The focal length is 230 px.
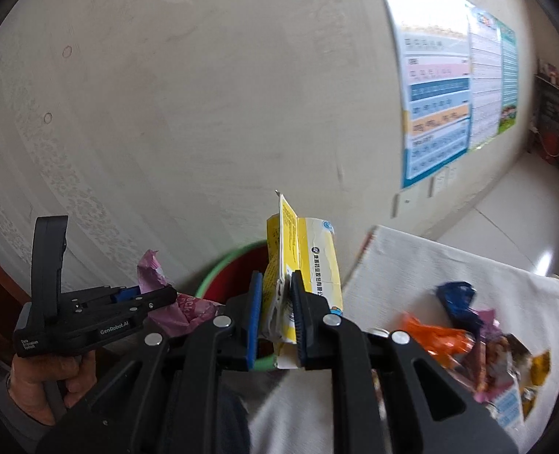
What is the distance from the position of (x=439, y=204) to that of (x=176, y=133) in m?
0.855

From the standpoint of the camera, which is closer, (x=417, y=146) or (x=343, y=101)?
(x=343, y=101)

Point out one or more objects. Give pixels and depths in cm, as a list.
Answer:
- white cloth [424, 262]: 33.8 cm
- flattened yellow carton [307, 262]: 14.7 cm

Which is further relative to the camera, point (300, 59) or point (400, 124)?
point (400, 124)

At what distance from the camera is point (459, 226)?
82.3 cm

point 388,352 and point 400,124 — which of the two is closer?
point 388,352

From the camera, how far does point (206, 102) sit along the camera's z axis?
284 mm

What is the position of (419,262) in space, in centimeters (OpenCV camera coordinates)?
(24.8, 6.5, 34.2)

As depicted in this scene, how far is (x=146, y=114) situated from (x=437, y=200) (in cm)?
86.9

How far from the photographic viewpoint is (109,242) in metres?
0.354

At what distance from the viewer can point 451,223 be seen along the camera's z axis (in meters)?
0.819

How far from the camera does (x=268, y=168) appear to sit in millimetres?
389

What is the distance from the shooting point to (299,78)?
0.303 meters

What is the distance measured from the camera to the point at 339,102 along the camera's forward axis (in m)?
0.350

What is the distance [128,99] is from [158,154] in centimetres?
10.4

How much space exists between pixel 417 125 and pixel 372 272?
1.247 ft

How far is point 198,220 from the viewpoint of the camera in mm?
402

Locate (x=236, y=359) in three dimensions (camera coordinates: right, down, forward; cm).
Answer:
(-1.4, 4.3, 6.3)
